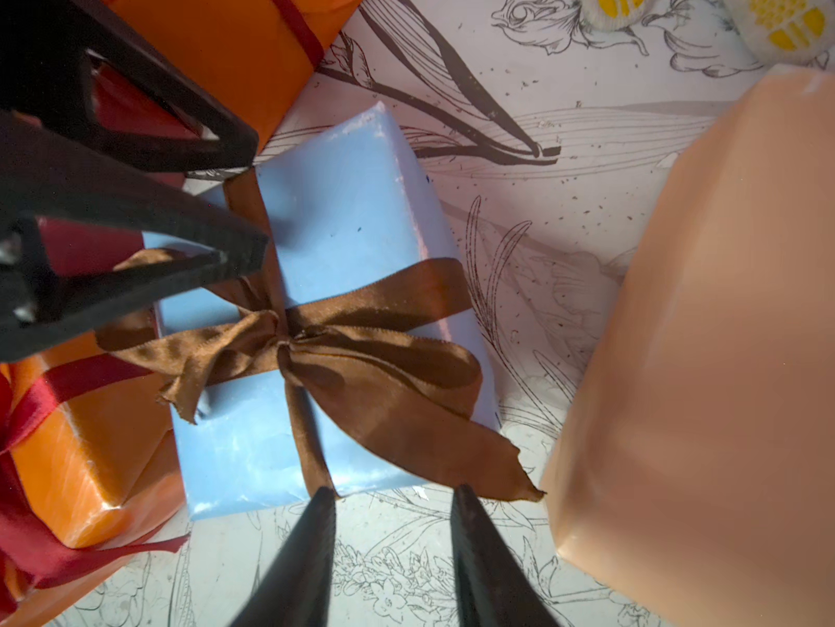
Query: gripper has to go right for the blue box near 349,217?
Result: no
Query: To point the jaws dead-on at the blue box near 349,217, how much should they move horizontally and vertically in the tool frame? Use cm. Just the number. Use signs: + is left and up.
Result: (1.7, 5.6)
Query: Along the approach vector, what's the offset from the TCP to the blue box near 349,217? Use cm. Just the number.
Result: 7.1
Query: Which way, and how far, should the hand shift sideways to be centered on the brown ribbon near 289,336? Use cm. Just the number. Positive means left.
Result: 3.9
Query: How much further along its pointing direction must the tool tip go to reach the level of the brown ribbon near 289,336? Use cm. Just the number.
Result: 5.1
